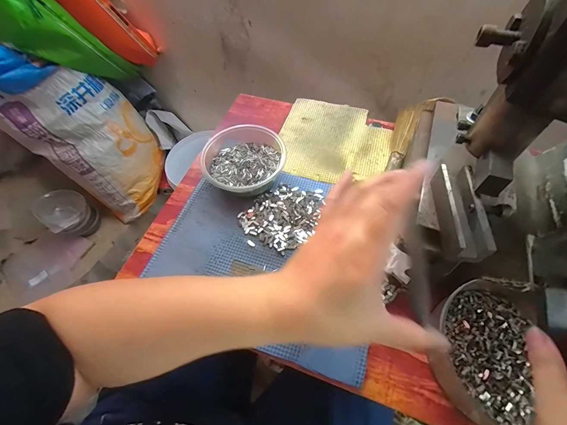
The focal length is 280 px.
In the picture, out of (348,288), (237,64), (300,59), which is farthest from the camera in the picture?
(237,64)

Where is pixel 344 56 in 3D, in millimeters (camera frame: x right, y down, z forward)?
(126, -321, 576)

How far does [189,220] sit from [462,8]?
0.521 meters

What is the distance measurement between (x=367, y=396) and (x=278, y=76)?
0.688m

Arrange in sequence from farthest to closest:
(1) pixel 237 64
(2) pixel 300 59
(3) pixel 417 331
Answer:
(1) pixel 237 64, (2) pixel 300 59, (3) pixel 417 331

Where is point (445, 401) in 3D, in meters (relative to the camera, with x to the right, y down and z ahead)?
(0.156, 0.182, 0.269)

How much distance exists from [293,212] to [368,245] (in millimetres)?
186

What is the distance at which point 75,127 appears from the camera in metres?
0.795

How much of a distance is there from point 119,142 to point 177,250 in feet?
2.219

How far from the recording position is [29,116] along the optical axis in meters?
0.751

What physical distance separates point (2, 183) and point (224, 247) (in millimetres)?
993

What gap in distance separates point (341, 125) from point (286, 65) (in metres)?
0.309

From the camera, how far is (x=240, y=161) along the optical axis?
1.305ft

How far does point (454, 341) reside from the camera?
291 millimetres

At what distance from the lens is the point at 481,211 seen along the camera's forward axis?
0.807ft

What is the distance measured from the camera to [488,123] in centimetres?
24.6

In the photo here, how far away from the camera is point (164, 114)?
43.94 inches

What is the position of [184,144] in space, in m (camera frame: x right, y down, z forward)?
(-0.372, -0.254, 1.046)

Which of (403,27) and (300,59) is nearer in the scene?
(403,27)

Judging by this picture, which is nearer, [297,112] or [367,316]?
[367,316]

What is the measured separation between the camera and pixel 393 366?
0.939ft

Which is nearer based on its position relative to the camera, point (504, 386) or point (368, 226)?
point (368, 226)

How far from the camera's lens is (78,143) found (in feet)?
2.741
